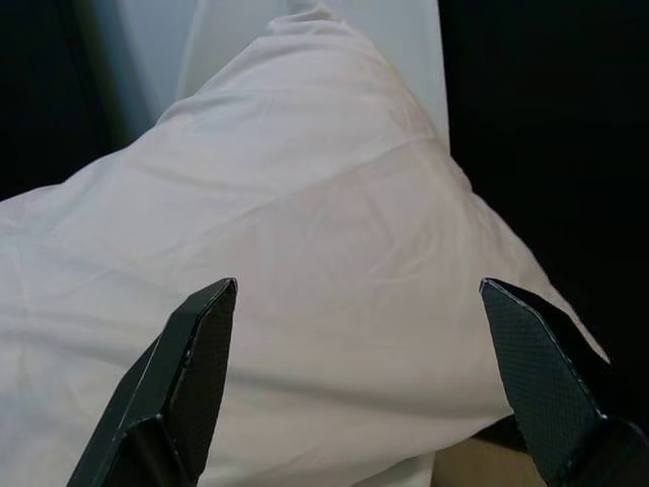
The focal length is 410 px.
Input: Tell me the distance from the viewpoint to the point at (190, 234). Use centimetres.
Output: 26.8
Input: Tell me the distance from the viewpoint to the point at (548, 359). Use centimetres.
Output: 8.0
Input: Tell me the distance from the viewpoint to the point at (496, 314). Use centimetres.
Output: 10.6
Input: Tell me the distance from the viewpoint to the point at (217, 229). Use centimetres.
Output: 26.9
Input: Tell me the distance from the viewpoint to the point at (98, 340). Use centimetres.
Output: 22.7
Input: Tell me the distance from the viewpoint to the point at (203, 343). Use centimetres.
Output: 8.6
